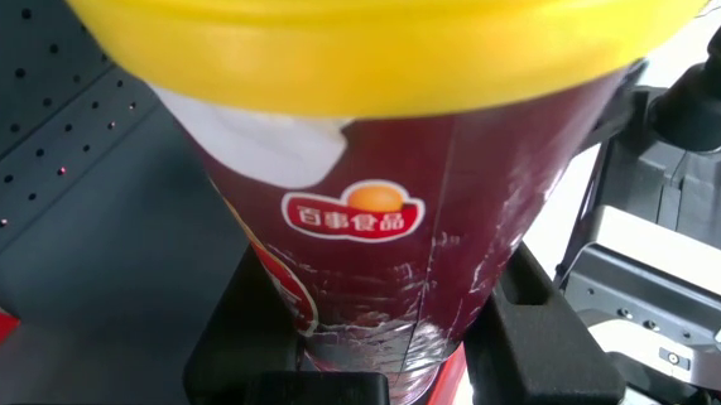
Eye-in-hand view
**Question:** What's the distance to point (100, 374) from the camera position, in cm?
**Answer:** 22.6 centimetres.

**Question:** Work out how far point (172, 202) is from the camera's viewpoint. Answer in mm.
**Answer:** 286 millimetres.

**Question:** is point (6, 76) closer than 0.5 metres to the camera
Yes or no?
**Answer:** Yes.

